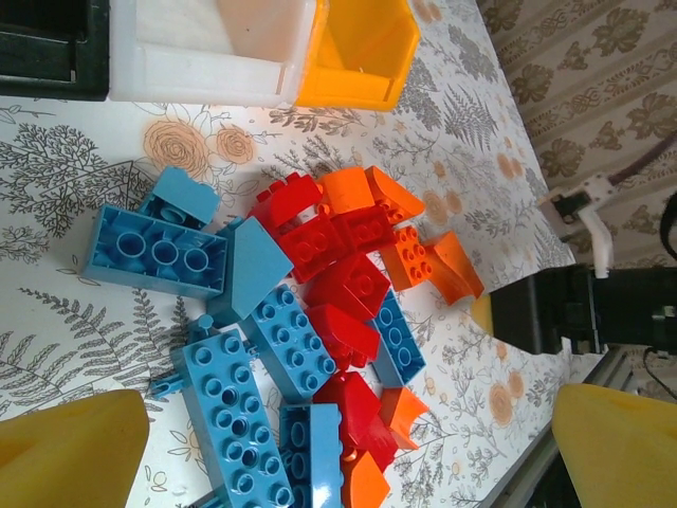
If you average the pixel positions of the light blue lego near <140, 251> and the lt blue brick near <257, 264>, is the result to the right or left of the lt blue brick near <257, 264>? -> left
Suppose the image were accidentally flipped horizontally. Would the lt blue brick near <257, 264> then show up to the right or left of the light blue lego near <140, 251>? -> left
